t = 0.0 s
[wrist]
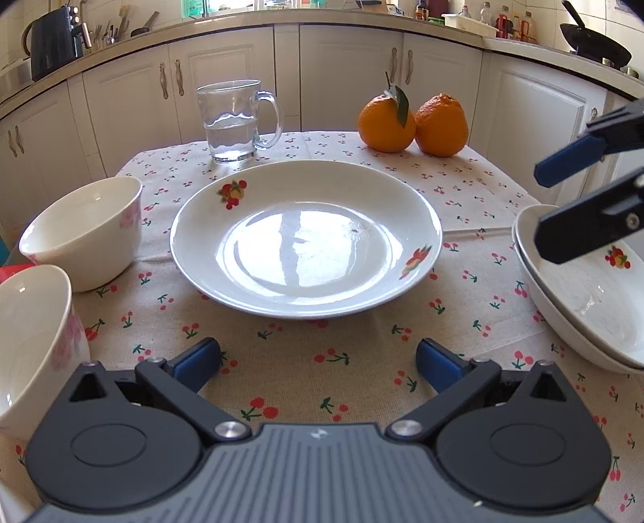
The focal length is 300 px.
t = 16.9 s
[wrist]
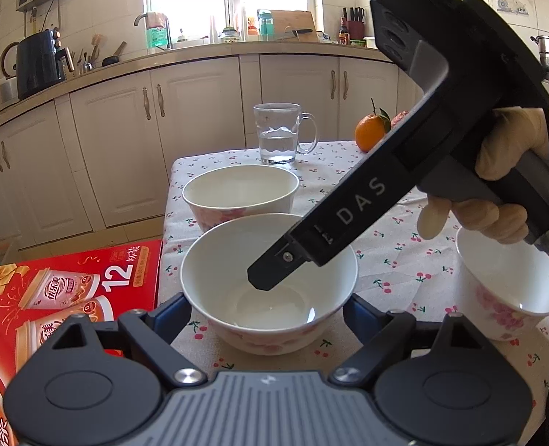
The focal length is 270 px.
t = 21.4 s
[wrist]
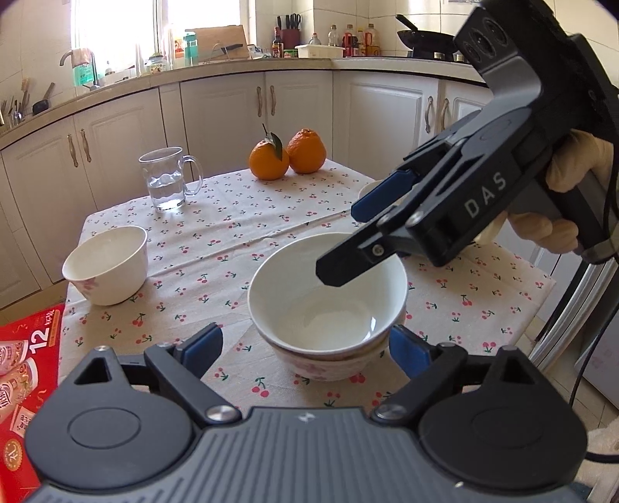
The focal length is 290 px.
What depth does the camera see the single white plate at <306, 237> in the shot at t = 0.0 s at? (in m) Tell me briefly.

Estimated at 0.228 metres.

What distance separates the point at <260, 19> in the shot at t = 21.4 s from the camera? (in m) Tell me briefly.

1.295 metres from the camera.

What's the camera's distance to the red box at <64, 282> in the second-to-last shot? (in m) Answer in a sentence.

The camera is 0.248 metres from the red box at <64, 282> in the second-to-last shot.

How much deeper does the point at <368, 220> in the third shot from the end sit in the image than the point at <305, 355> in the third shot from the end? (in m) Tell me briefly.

By about 0.090 metres.

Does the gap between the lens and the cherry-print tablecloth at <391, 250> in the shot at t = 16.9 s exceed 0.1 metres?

yep

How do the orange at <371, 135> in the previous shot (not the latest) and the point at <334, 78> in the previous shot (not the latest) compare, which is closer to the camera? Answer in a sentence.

The orange at <371, 135> in the previous shot (not the latest) sits closer.

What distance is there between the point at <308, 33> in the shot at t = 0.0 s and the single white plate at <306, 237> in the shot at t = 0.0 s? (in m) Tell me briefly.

approx 0.975 metres

